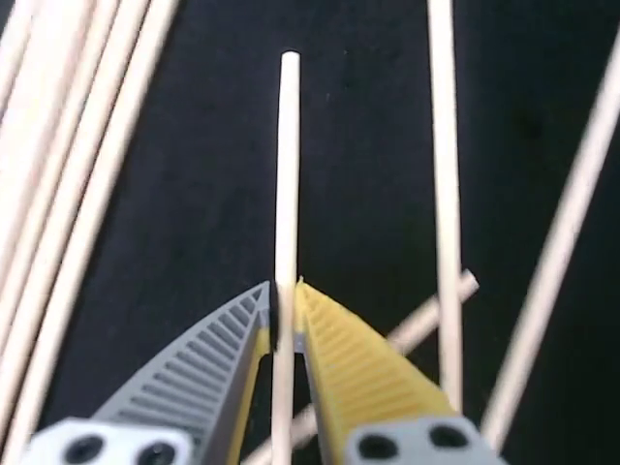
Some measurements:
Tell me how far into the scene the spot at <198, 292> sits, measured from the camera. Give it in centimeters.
Maybe 12.2 centimeters.
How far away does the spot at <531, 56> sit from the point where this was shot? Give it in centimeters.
Around 11.4 centimeters.
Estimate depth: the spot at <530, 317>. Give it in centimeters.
It's roughly 12.4 centimeters from the lens.
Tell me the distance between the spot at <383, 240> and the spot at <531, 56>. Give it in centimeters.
Best guess: 6.1 centimeters.
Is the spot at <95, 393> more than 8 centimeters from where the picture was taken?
yes
